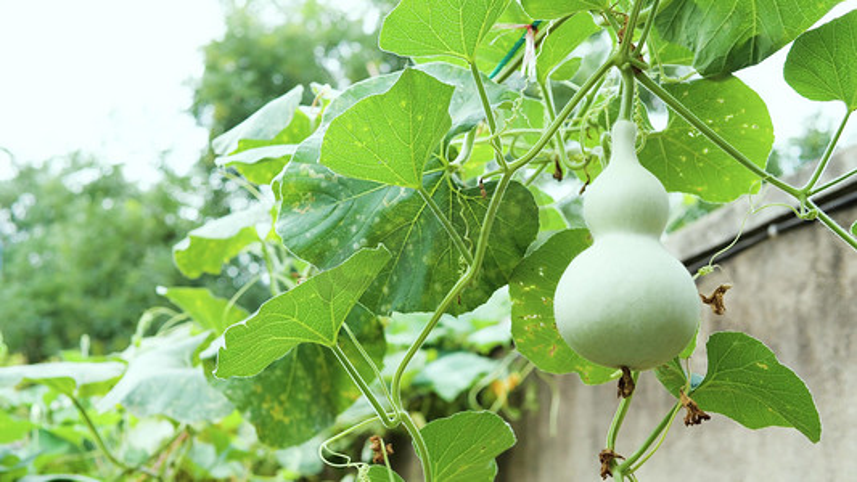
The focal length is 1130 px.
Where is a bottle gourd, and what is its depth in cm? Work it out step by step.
Location: (626, 272)
Endpoints: (623, 121), (632, 368)
Span in pixels = sqrt((632 - 623)**2 + (368 - 121)**2) = 247 px
Actual span ~ 16.9 cm
Depth = focal length * actual span / span in pixels = 1130 * 16.9 / 247 = 77.3 cm
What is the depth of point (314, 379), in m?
1.323
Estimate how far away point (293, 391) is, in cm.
131.1
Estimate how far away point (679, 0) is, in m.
0.964
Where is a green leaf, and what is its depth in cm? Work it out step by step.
Location: (402, 232)
Endpoints: (280, 212), (524, 251)
Span in pixels = sqrt((524 - 280)**2 + (251 - 212)**2) = 247 px
Actual span ~ 23.0 cm
Depth = focal length * actual span / span in pixels = 1130 * 23.0 / 247 = 105.2 cm
